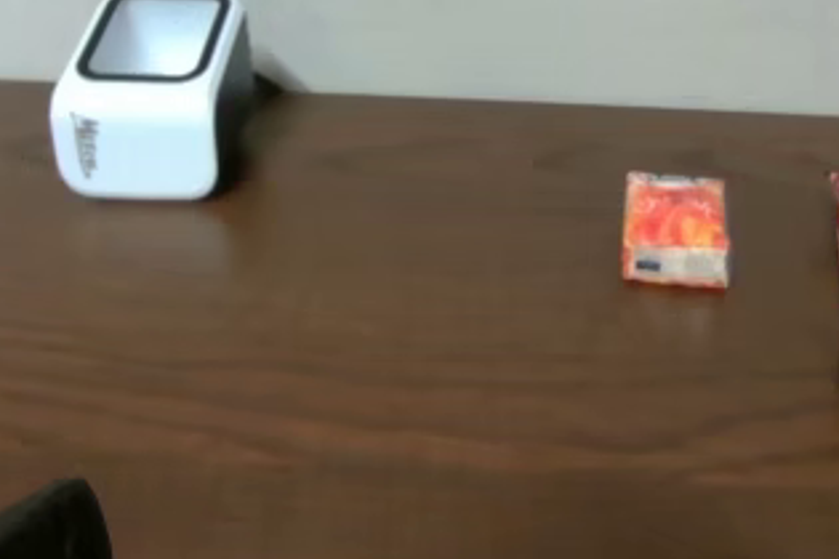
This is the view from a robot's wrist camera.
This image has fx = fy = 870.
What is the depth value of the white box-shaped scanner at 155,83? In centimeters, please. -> Roughly 45.5 cm.
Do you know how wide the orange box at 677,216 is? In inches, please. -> About 2.0 in.
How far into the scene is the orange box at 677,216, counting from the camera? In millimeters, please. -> Estimated at 434 mm.
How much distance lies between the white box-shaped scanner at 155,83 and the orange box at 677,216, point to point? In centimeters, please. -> About 28.2 cm apart.
